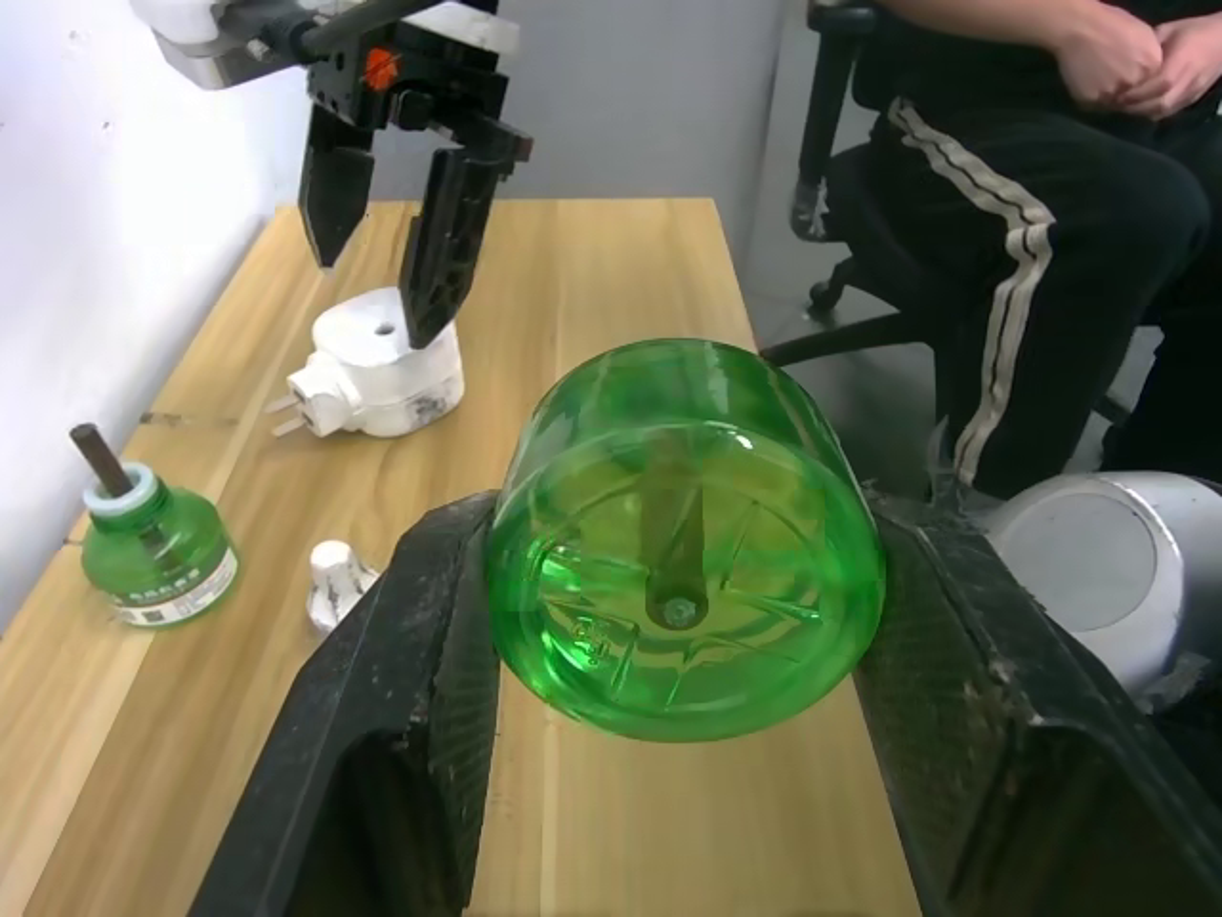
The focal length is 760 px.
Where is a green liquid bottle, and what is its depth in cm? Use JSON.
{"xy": [159, 554], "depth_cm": 24.2}
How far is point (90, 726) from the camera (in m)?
0.222
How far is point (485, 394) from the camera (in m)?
0.341
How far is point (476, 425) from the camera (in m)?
0.325
